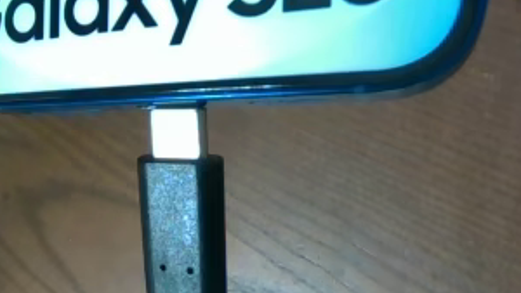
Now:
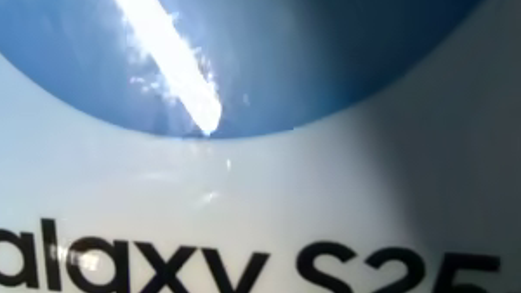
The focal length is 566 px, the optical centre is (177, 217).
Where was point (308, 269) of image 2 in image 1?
moved
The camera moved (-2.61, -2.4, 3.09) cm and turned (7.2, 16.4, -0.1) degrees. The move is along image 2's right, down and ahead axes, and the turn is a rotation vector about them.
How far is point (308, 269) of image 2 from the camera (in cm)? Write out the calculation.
In image 1: it moved, so can't triangulate
Depth by eye ≈ 6.4 cm
